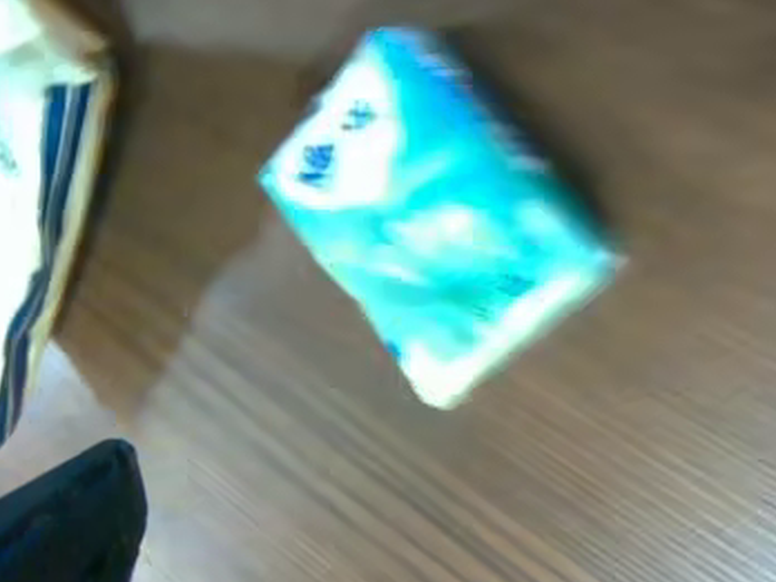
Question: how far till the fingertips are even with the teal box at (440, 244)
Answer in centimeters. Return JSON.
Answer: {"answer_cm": 7.9}

